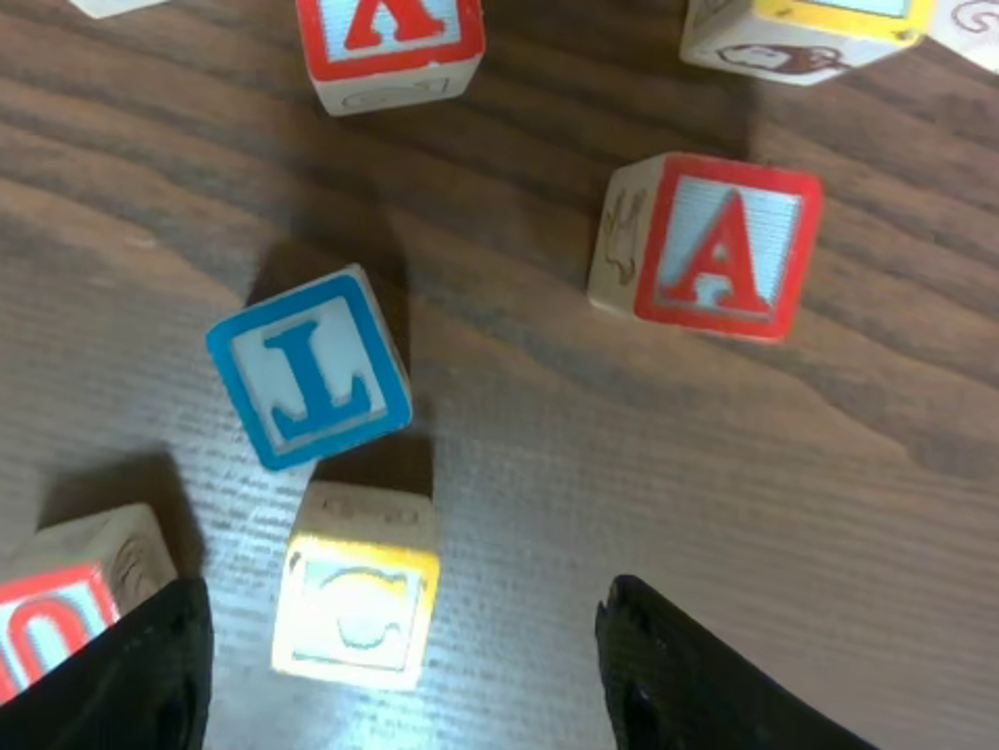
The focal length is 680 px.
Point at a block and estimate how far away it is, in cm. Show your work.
Location: (712, 219)
Edges: (690, 328), (721, 158)
Span in the image = √((721 - 690)² + (328 - 158)²) = 173 px
Real span ≈ 3.0 cm
Depth = focal length · real span / span in the image = 680 · 3.0 / 173 = 11.8 cm
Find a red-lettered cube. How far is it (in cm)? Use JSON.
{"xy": [92, 565], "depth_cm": 13.0}
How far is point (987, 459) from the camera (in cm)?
16.0
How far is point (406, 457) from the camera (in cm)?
15.8
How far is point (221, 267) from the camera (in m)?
0.149
